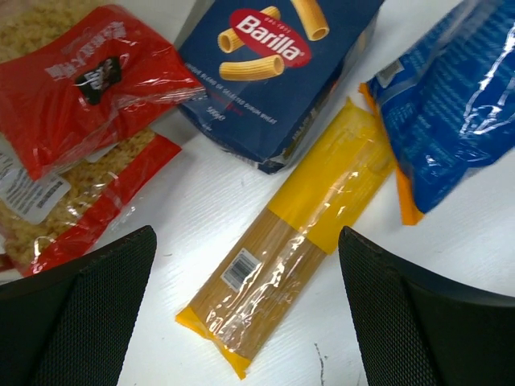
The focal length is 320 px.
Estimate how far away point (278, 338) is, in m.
0.323
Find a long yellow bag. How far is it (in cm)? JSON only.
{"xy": [249, 293], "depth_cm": 30.7}
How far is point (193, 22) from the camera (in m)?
0.319
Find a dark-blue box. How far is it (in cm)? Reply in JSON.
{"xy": [269, 59], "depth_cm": 29.3}
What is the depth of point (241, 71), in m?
0.297
